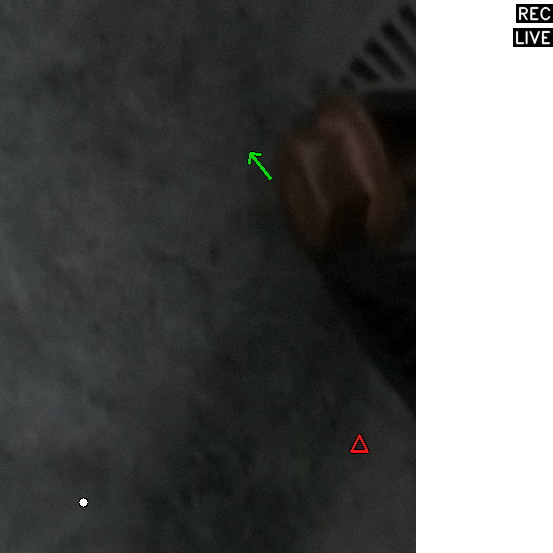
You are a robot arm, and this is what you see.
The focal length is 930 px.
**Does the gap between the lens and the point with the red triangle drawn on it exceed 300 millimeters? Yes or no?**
No

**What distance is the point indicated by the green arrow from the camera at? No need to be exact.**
110 millimeters

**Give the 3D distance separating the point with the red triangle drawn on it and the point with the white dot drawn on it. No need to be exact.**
32 millimeters

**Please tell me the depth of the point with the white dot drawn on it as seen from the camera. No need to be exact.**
105 millimeters

